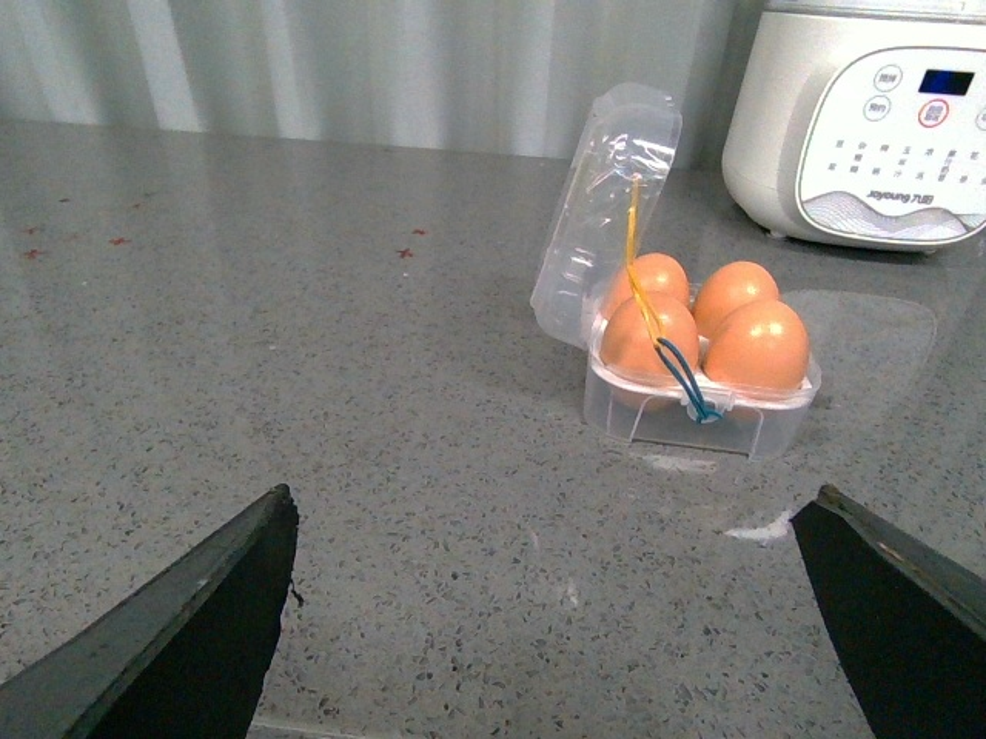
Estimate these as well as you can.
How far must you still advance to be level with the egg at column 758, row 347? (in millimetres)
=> 147 mm.
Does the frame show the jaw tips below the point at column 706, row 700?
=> No.
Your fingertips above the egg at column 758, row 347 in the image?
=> No.
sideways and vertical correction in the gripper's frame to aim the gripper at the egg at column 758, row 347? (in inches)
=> Right: 4.0 in; down: 1.8 in.
